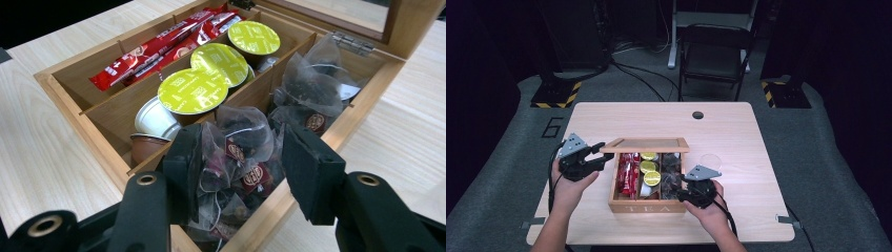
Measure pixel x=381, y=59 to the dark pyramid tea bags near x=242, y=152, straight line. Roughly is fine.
15 cm
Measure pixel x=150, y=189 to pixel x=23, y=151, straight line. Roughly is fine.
26 cm
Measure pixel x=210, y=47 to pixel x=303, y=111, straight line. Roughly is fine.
10 cm
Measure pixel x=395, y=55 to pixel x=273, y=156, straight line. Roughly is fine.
14 cm
